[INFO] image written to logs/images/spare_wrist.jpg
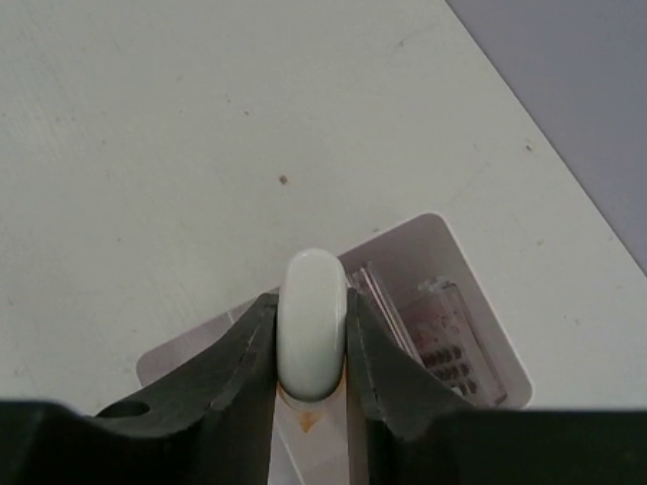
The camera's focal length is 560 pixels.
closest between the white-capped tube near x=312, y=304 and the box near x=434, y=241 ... white-capped tube
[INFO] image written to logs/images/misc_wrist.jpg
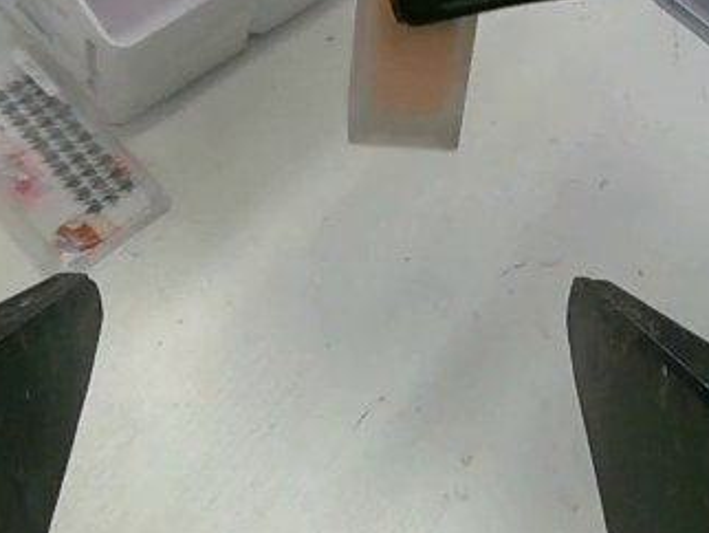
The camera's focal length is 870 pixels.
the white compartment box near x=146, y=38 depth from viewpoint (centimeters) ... 36.5
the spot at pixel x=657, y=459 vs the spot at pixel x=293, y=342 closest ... spot at pixel x=657, y=459
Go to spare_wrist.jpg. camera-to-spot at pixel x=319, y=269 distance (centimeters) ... 13.1
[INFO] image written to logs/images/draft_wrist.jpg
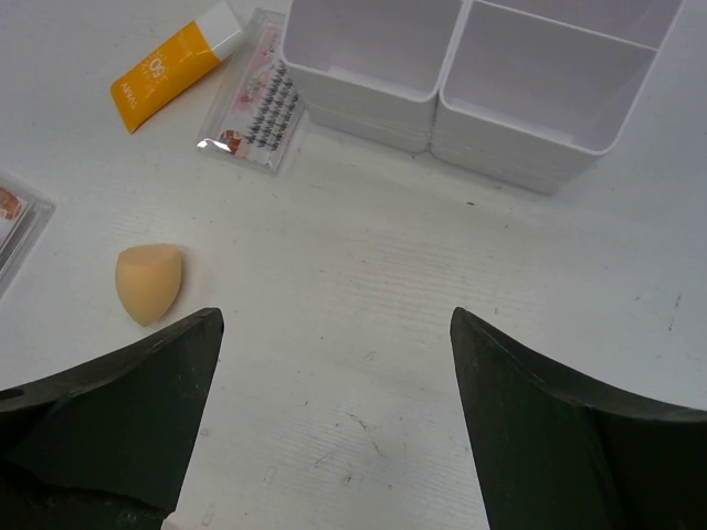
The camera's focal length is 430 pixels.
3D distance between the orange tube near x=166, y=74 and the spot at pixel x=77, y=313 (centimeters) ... 18.6
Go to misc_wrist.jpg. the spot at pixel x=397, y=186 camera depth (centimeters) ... 45.2
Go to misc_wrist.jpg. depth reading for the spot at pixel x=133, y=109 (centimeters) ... 41.5
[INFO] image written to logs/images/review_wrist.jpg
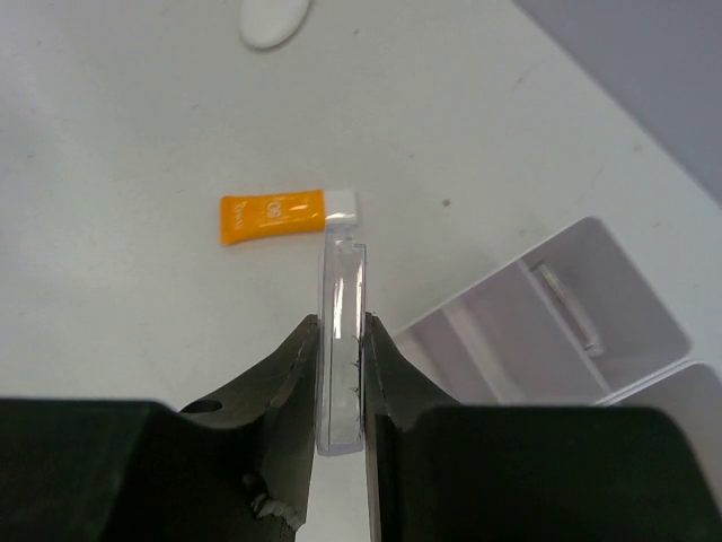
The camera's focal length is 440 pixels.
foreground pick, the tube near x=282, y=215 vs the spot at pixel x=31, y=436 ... spot at pixel x=31, y=436
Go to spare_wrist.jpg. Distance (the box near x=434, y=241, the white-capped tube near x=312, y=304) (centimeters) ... 13.9
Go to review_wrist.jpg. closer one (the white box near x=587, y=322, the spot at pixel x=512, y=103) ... white box near x=587, y=322
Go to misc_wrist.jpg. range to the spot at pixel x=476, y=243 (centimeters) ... 45.2
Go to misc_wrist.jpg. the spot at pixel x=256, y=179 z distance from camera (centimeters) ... 43.2
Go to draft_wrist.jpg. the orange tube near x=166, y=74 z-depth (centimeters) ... 31.4
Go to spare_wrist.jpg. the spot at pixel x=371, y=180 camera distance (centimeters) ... 40.5
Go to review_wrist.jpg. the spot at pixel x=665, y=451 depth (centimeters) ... 3.2
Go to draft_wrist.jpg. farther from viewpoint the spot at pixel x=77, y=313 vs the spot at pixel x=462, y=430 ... spot at pixel x=77, y=313
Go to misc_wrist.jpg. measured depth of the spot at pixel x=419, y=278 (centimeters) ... 43.5
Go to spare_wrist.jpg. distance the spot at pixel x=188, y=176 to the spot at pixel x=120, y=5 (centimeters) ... 14.2
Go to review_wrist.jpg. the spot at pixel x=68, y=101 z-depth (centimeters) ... 41.1
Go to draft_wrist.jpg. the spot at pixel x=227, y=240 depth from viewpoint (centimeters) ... 30.8
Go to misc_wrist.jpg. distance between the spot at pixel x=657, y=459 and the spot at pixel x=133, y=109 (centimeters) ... 35.4
